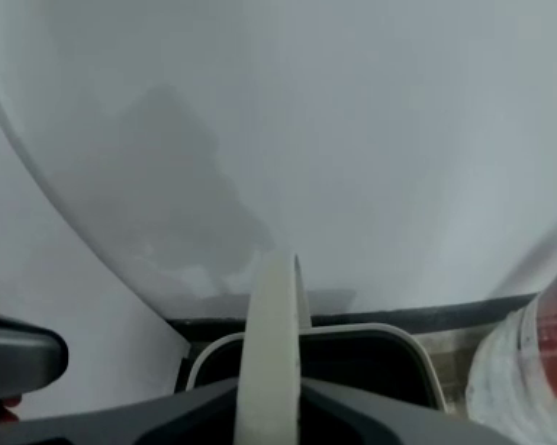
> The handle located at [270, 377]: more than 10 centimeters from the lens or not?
no
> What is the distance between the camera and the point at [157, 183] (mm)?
192
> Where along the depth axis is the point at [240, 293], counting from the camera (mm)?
306
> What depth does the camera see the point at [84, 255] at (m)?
0.228
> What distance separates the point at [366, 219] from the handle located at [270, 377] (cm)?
18.3
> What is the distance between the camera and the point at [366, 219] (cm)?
21.5
